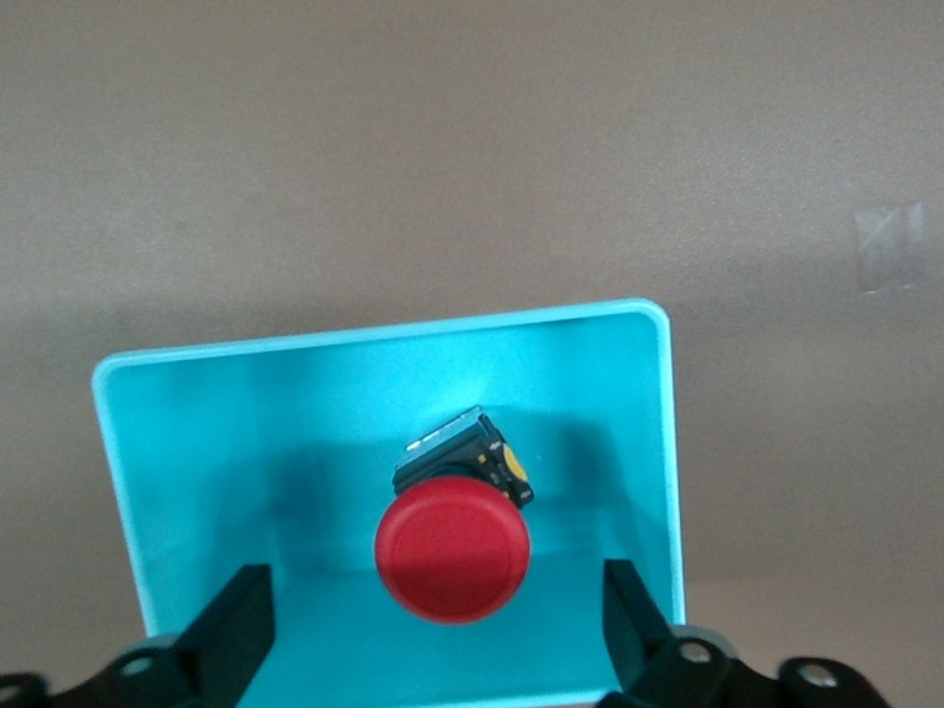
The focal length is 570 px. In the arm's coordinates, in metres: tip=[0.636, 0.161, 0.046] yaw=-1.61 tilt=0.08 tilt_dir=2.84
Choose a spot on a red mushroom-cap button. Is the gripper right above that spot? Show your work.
Red mushroom-cap button: at (453, 552)
Going straight down, the gripper lands at: (440, 576)
Offset right in the picture ≈ 0.005 m
Offset up in the picture ≈ 0.019 m
Picture right, in the arm's axes = (cos(yaw), sin(yaw)) = (cos(-1.61), sin(-1.61)) = (-0.039, -0.999)
Picture up, in the arm's axes = (-sin(yaw), cos(yaw)) = (0.999, -0.039)
Move = offset right × picture right + offset up × picture up = 0.005 × (-0.039, -0.999) + 0.019 × (0.999, -0.039) = (0.019, -0.006) m
Target = tip + move = (0.636, 0.161) + (0.019, -0.006) = (0.655, 0.155) m
Length of the move = √(0.019² + (-0.006)²) = 0.01992 m
Lined up (within 0.02 m)? 0.01992 < 0.02, so yes
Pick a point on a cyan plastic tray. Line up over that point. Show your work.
Cyan plastic tray: at (177, 428)
Going straight down, the gripper lands at: (440, 576)
Offset right in the picture ≈ -0.075 m
Offset up in the picture ≈ 0.044 m
Picture right, in the arm's axes = (cos(yaw), sin(yaw)) = (cos(-1.61), sin(-1.61)) = (-0.039, -0.999)
Picture up, in the arm's axes = (-sin(yaw), cos(yaw)) = (0.999, -0.039)
Move = offset right × picture right + offset up × picture up = -0.075 × (-0.039, -0.999) + 0.044 × (0.999, -0.039) = (0.047, 0.073) m
Target = tip + move = (0.636, 0.161) + (0.047, 0.073) = (0.683, 0.234) m
Length of the move = √(0.047² + 0.073²) = 0.087 m
Lined up before the move (within 0.02 m)? 0.087 ≥ 0.02, so no
